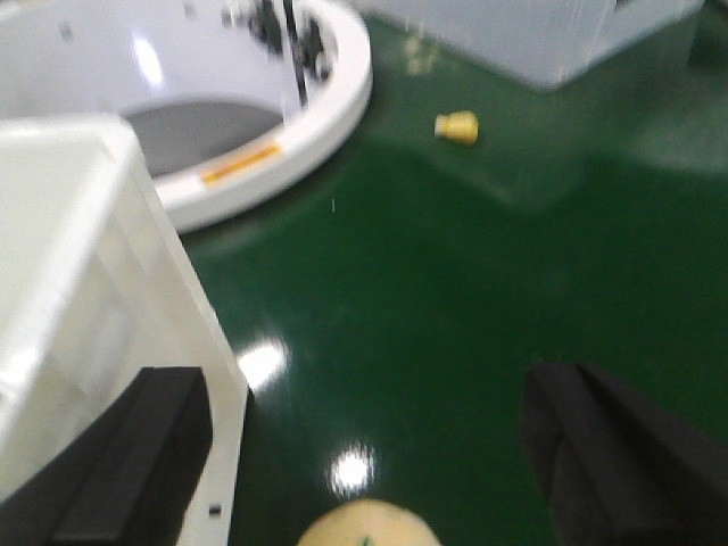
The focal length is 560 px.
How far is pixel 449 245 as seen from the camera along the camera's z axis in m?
0.464

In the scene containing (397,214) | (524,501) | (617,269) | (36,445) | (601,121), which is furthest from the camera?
(601,121)

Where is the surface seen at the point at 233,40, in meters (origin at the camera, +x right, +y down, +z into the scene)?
(-0.216, -0.348, 0.920)

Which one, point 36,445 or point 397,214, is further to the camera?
point 397,214

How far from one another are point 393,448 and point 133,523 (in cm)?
29.6

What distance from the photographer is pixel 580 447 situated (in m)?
0.090

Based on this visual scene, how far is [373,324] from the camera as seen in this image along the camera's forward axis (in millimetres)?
419

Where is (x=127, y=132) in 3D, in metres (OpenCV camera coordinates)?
(-0.099, -0.051, 0.236)

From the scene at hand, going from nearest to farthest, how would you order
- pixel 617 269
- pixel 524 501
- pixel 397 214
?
pixel 524 501 → pixel 617 269 → pixel 397 214

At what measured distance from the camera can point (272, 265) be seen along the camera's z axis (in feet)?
1.526

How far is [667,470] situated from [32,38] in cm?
102.5

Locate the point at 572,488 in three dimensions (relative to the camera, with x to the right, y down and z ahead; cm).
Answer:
(3.3, 3.7, 9.1)

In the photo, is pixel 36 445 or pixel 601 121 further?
pixel 601 121

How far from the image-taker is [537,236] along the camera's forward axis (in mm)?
460

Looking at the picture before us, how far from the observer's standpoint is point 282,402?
1.248ft

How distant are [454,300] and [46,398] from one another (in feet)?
0.994

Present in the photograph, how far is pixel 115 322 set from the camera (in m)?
0.219

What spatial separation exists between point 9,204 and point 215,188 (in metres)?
0.212

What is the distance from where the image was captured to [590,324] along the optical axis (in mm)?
396

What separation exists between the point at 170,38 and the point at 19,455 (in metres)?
0.922

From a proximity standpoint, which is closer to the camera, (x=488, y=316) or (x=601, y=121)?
(x=488, y=316)

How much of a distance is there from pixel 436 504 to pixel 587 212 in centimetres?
27.4

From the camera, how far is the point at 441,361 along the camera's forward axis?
0.393m
